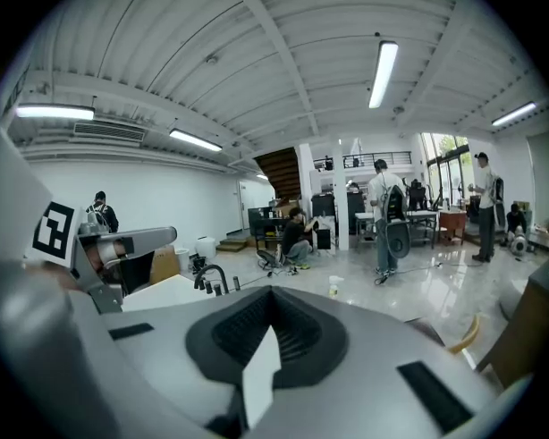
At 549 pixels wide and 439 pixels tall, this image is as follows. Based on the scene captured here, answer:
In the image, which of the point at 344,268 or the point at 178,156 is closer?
the point at 344,268

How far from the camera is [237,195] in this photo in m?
4.96

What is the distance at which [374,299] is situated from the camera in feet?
3.98

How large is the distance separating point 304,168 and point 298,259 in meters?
2.36

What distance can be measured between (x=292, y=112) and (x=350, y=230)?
275.7cm

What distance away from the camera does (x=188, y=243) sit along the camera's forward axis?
122.88 inches

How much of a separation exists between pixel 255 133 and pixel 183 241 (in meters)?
3.15

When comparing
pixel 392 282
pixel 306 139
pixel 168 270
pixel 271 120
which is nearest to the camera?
pixel 392 282

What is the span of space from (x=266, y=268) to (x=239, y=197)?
3336 millimetres

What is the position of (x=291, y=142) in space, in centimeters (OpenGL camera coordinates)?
(41.4, 181.4, -291.9)

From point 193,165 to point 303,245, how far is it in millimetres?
3252

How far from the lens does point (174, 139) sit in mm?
2222

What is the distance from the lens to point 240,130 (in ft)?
8.32

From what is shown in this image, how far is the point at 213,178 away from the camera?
389.6cm

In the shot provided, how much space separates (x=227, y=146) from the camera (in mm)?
3006

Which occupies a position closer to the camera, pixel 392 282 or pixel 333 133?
pixel 392 282

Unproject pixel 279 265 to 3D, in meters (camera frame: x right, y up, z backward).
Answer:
(0.089, -0.824, -2.367)

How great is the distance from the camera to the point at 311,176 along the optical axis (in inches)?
164.94

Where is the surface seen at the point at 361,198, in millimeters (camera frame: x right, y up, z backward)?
(1968, 462, -2733)

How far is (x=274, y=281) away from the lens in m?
1.98

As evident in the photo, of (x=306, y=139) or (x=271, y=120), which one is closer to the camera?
(x=271, y=120)

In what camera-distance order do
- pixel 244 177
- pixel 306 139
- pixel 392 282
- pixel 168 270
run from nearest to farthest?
pixel 392 282 → pixel 168 270 → pixel 306 139 → pixel 244 177

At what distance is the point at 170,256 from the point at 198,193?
6.599 feet
